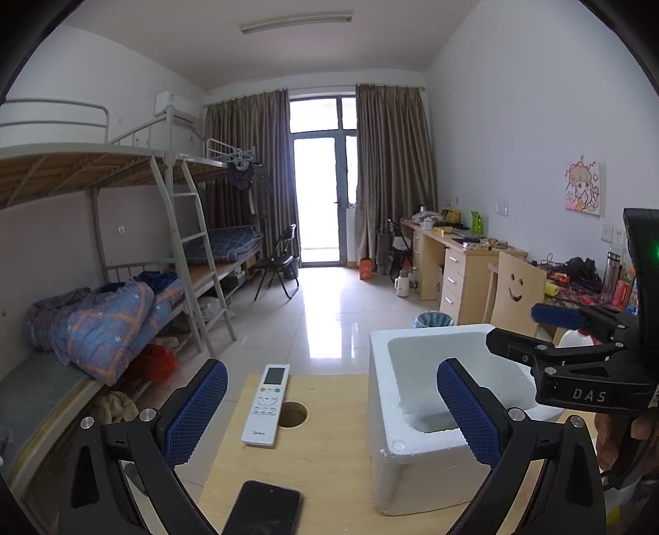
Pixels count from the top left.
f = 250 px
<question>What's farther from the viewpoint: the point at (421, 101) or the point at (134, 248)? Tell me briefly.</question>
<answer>That's the point at (421, 101).</answer>
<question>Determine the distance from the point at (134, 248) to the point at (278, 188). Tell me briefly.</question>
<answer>Somewhere around 2.00 meters.</answer>
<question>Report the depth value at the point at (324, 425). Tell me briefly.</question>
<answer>Close to 0.34 meters.</answer>
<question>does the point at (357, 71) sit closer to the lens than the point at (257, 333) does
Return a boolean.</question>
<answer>false</answer>
